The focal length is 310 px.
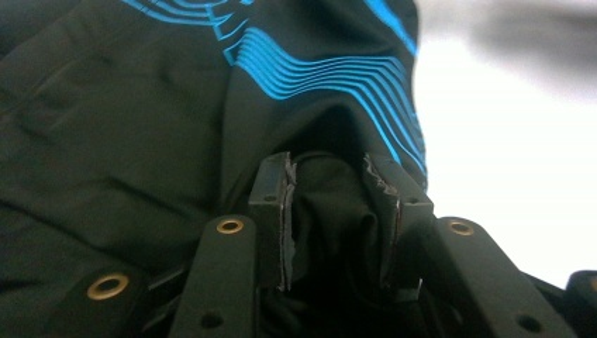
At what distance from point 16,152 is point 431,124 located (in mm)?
210

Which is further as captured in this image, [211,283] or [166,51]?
[166,51]

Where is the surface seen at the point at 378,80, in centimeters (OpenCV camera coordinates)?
(3.4, -3.8, 13.0)

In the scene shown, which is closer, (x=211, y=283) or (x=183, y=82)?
(x=211, y=283)

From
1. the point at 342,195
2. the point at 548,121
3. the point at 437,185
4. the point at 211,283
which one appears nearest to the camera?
the point at 211,283

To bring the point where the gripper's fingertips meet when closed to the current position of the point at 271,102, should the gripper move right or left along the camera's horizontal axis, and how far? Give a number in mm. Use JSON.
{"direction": "left", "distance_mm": 22}

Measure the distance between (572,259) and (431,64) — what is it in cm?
13.7

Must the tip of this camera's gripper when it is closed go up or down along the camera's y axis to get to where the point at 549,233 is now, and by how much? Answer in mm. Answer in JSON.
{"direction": "down", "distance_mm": 24}

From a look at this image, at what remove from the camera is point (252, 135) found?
126 millimetres

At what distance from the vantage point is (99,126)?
0.148 metres

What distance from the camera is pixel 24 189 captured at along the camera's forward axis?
128mm

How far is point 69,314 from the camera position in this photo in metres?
0.049

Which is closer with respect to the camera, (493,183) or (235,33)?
(493,183)

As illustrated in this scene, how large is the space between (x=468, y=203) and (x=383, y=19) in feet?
0.341

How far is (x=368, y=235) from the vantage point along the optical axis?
0.085m

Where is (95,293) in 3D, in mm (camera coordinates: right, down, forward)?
(-36, 22, 53)

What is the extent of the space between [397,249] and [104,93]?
0.529 feet

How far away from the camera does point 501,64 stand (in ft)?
0.705

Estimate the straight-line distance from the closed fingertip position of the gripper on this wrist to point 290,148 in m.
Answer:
0.021

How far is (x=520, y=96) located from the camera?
0.654 ft

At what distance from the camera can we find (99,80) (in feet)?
0.530

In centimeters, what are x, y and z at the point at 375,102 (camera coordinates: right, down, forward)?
(3.1, -2.7, 12.3)

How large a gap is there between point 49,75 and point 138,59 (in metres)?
0.043

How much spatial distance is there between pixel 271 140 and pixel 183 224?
0.158 ft

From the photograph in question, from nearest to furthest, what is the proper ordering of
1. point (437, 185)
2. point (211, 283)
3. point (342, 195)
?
point (211, 283) < point (342, 195) < point (437, 185)

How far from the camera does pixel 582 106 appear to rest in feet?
0.658

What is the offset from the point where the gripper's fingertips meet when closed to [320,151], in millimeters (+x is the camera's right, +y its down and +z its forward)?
(-1, -14, 5)
